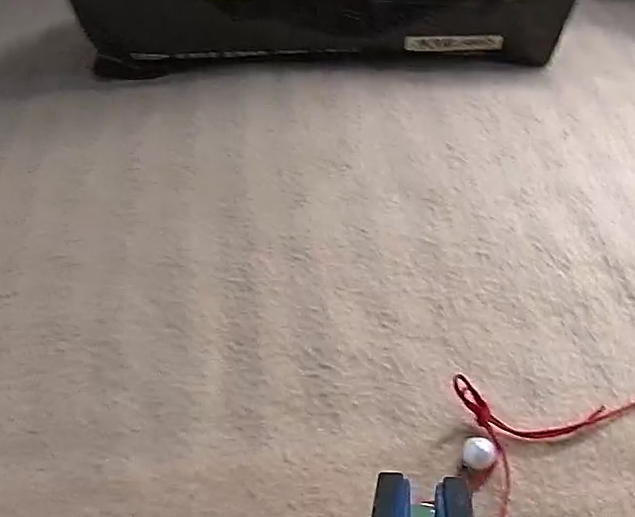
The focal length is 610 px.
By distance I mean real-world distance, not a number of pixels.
spatial distance point <273, 241> to point <489, 300> = 7.4 cm.
viewer distance to point <90, 9> = 25.2 cm.
camera-to-point <273, 241> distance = 20.8 cm.
point <27, 468> depth (from camera) = 15.6 cm.
point <249, 246> camera range = 20.6 cm.
point <410, 509> depth (from camera) = 10.8 cm.
nearest pick (point <285, 56>, point <489, 300>) = Point <489, 300>.
distance point <249, 246> to point <27, 468> = 10.2 cm.
